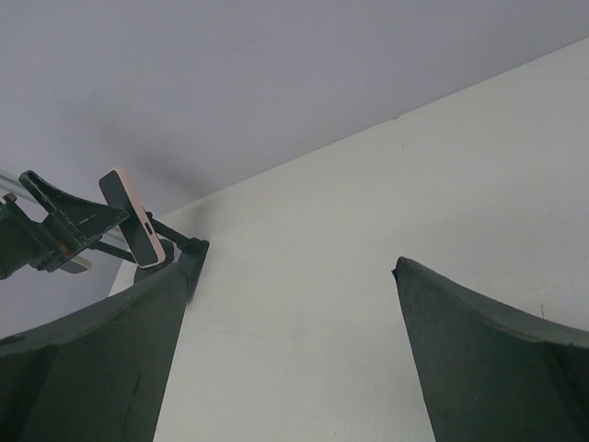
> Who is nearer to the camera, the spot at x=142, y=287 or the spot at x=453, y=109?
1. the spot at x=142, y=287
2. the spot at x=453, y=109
1.
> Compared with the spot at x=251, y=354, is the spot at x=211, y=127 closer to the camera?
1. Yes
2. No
2.
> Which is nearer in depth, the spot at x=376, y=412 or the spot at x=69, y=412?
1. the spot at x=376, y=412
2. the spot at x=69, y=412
2.
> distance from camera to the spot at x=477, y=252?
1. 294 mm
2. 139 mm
1.
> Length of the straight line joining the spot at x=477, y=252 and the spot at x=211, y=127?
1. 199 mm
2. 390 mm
2.
